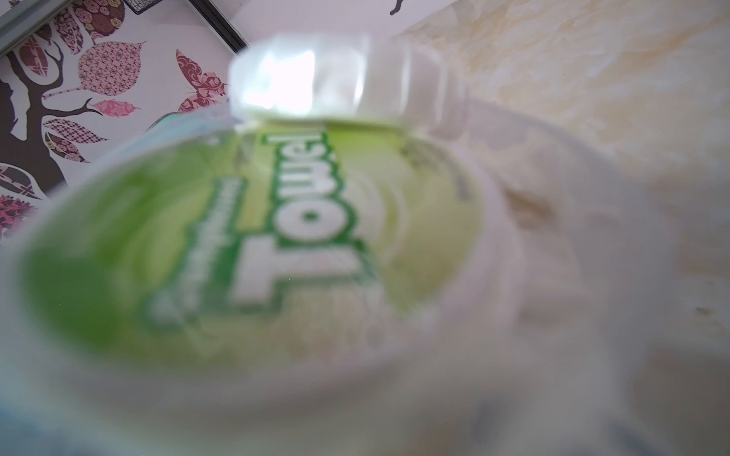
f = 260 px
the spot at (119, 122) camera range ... 599 millimeters
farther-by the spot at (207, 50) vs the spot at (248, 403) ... 646 millimeters
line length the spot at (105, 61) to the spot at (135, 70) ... 53 millimeters
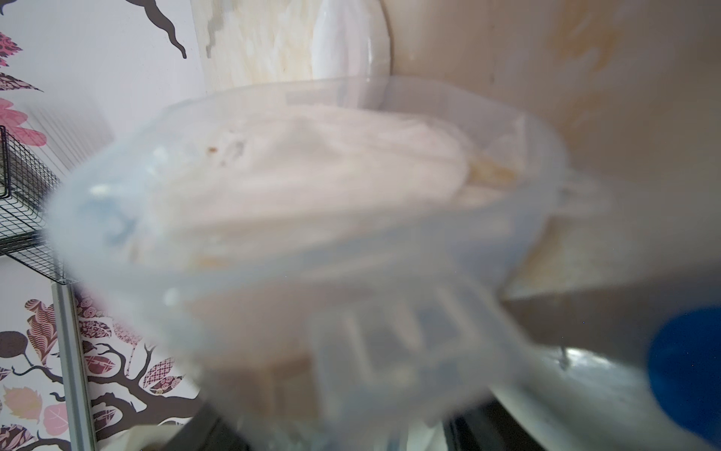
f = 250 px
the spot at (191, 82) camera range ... 570 millimeters
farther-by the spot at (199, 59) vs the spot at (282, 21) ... 376 millimeters
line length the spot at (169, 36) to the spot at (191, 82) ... 94 millimeters
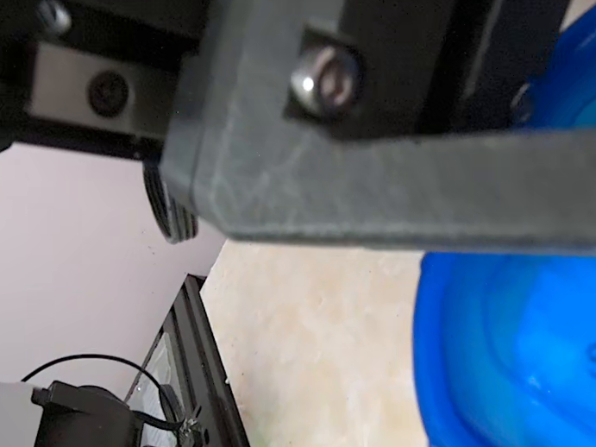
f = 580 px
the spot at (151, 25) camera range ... 80 millimeters
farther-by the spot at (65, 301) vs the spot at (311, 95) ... 618 millimeters
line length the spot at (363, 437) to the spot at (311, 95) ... 297 millimeters
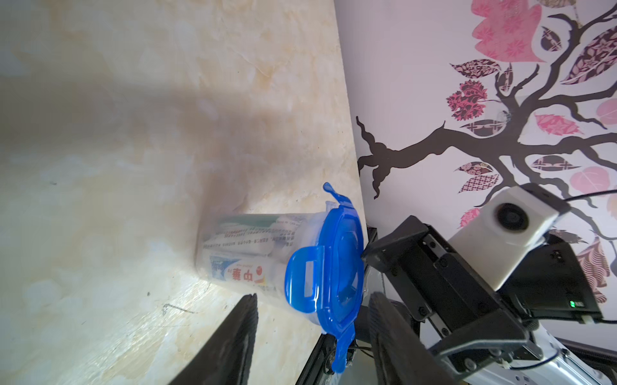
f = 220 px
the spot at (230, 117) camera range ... 256 millimeters
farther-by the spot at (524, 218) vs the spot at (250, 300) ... 74 millimeters
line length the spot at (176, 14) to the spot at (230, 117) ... 99 millimeters
